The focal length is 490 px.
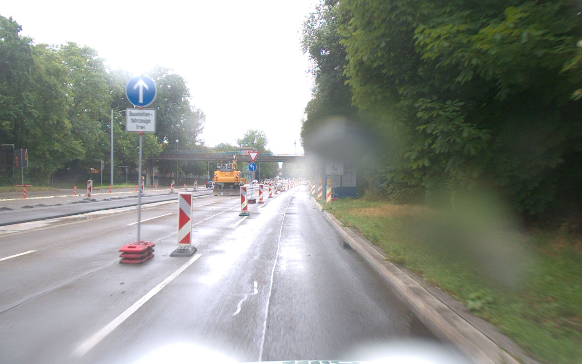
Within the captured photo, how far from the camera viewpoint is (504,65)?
7754 millimetres

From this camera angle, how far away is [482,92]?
10630 millimetres

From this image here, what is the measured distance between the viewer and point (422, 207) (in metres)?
22.2

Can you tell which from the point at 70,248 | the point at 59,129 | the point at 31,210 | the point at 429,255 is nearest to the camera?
the point at 429,255

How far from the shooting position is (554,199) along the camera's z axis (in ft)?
34.8

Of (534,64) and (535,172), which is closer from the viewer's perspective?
(534,64)

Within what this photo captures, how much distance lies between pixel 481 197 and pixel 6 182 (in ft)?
150

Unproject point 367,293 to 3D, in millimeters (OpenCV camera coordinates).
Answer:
(1029, 1557, 6997)

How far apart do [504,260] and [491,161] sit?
311cm

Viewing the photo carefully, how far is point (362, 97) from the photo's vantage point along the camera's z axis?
1154cm

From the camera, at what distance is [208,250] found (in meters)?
11.0

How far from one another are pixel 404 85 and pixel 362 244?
11.9 ft

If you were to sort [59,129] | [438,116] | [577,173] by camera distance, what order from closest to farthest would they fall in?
1. [438,116]
2. [577,173]
3. [59,129]

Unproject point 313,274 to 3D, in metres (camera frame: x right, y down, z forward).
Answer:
(0.30, 1.56, 8.42)

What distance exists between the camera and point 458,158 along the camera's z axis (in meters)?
9.50

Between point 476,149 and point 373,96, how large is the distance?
8.51 ft

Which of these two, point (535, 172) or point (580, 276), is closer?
point (580, 276)

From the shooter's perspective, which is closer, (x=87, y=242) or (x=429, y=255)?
(x=429, y=255)

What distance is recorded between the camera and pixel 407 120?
1154cm

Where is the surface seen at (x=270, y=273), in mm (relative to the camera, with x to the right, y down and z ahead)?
(-433, 1546, 8389)

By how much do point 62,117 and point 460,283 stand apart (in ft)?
165

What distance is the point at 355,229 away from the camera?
14902 mm

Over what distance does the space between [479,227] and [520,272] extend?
14.6ft
